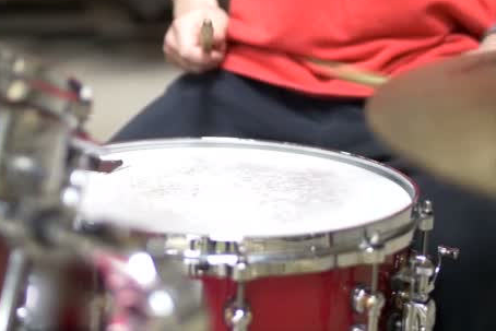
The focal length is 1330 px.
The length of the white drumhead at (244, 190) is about 35cm.
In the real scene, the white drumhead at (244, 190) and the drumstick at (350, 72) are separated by 27cm, point to point.
